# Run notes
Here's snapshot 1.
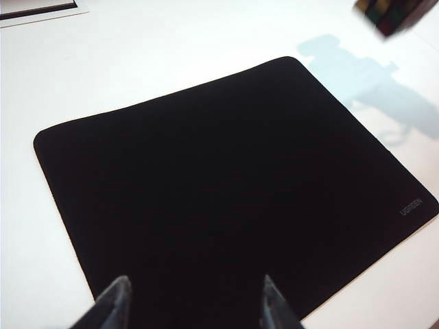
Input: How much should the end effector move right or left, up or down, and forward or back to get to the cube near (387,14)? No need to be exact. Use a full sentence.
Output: The arm brings its fingertips to the cube near (387,14) by translating the gripper 18 centimeters right, 6 centimeters up and 32 centimeters forward.
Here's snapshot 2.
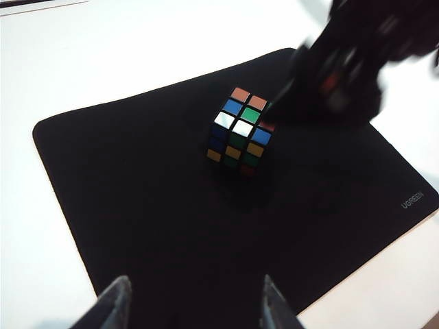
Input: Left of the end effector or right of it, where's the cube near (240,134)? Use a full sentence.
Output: The side of the gripper that the cube near (240,134) is on is the right.
